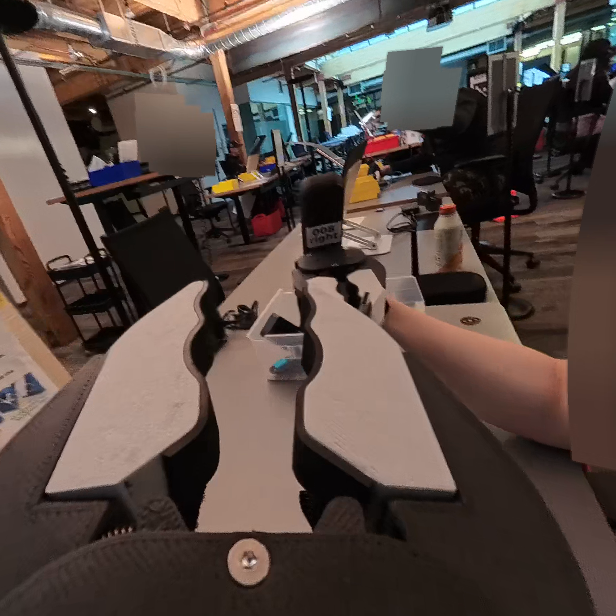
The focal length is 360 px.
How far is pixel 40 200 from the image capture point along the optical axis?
4451mm

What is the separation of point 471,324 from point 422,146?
83.61 inches

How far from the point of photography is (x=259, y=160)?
492.2cm

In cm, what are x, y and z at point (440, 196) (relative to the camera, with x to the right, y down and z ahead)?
(61.2, -53.3, 184.0)

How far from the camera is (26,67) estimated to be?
4.449 meters

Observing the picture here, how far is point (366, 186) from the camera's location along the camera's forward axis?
2097 mm

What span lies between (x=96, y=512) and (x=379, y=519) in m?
0.048

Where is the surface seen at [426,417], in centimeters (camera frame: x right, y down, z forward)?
(2.4, 2.3, 7.9)

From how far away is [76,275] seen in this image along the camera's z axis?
86.63 inches

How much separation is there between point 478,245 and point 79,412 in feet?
8.765

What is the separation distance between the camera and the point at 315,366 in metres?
0.090

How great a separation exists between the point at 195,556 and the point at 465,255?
1209 millimetres

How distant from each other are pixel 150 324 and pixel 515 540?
91 mm

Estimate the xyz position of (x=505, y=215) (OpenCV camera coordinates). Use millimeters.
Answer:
(1048, -502, 2139)

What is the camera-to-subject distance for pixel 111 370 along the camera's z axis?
3.21 inches

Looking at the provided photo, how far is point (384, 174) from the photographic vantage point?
258.7 cm

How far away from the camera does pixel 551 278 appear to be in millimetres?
2403
